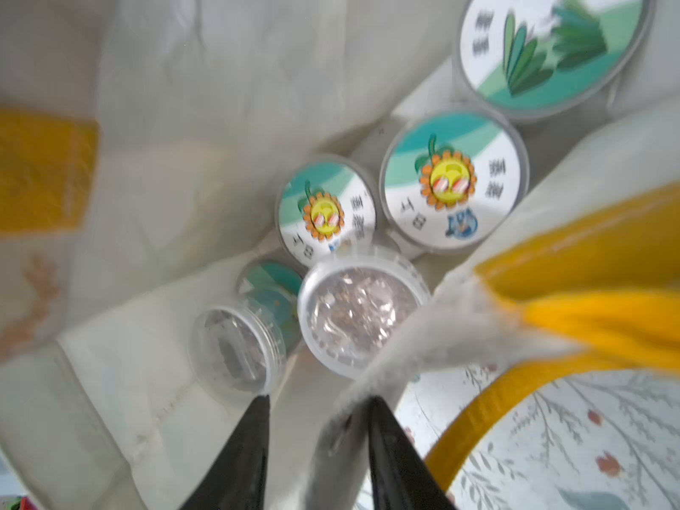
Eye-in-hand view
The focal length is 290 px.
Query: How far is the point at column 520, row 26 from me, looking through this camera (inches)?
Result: 5.1
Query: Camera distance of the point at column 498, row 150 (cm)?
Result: 14.5
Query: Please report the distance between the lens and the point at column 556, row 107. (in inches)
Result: 5.2
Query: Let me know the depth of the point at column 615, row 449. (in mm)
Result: 190
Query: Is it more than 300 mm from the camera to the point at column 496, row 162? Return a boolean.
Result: false
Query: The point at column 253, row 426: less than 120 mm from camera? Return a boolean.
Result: true
